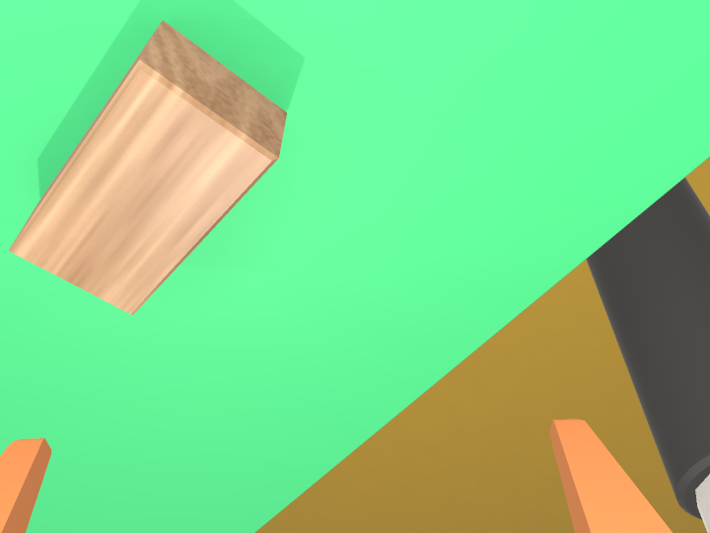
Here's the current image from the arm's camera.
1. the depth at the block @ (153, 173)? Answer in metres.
0.211
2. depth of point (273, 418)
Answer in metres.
0.349
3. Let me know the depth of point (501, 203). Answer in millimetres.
256
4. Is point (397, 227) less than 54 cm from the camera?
yes
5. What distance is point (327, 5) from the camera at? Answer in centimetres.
20.7
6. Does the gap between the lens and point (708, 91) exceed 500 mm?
no
